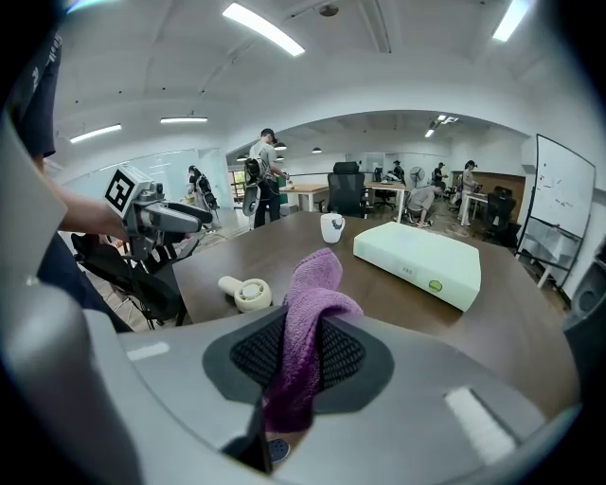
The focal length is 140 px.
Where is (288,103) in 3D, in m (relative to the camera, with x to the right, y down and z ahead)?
(-0.366, -3.181, 2.681)

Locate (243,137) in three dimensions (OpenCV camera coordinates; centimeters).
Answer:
(-190.2, -314.2, 382.7)

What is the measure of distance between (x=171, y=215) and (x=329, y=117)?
3.42 m

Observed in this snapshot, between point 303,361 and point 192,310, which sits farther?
point 192,310

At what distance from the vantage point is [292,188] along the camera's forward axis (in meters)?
2.59

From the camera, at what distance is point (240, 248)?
0.53m

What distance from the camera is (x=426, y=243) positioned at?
1.066 feet

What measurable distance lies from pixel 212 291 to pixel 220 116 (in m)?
6.18

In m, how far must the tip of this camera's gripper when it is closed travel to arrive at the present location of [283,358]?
0.04

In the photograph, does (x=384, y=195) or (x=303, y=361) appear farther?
(x=384, y=195)

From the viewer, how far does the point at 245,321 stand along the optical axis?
0.07 metres

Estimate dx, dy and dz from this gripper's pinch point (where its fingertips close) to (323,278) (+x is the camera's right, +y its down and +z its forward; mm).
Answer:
(23, -20, 4)

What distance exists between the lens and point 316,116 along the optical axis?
2.54 meters

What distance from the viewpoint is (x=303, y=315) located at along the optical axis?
86 mm

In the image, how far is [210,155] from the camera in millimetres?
4313

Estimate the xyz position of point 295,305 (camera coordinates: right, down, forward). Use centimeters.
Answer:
(-0.5, 4.8, 9.3)

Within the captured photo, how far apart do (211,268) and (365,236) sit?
1.604 feet

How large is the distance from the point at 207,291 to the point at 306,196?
3192 millimetres

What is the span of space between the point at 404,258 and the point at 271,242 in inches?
17.95

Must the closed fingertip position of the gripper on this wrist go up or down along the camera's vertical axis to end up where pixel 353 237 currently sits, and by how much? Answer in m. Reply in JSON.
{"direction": "up", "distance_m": 0.050}

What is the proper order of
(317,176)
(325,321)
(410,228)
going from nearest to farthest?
(325,321), (410,228), (317,176)

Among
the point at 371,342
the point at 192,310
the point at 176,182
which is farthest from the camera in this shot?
the point at 176,182

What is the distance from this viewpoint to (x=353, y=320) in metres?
0.08

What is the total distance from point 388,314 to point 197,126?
6.17 metres

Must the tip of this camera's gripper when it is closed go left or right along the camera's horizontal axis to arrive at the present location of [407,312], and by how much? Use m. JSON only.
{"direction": "right", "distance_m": 0.206}

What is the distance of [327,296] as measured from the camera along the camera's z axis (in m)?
0.09

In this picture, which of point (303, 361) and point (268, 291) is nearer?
point (303, 361)
